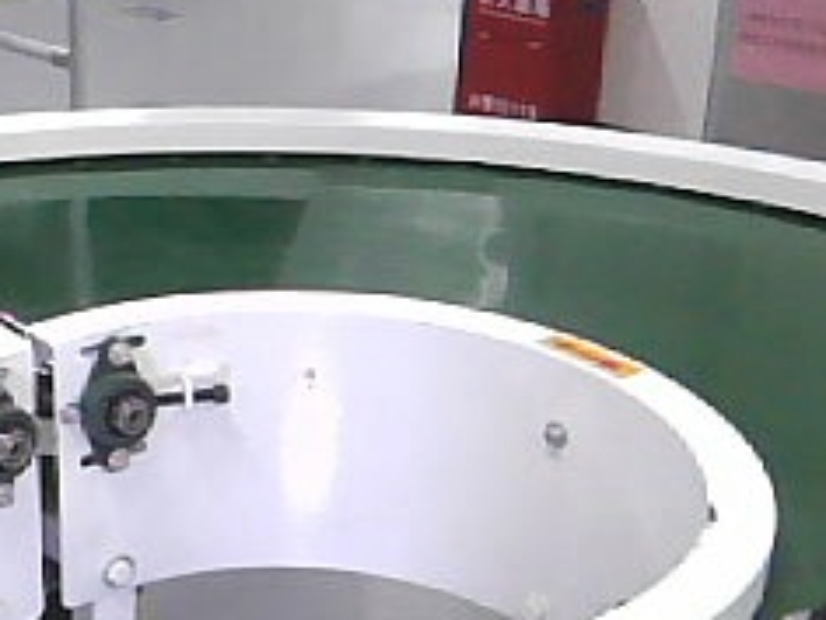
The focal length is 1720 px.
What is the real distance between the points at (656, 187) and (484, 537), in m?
0.547
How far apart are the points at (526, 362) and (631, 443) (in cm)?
11.5
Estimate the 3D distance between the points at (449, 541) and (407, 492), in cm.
5.1
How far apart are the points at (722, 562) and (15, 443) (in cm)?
50.3
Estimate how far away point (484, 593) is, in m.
1.355
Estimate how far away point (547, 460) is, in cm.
126.3
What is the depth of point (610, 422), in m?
1.195
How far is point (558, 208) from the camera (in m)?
1.741
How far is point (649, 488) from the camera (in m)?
1.169
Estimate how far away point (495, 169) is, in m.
1.763
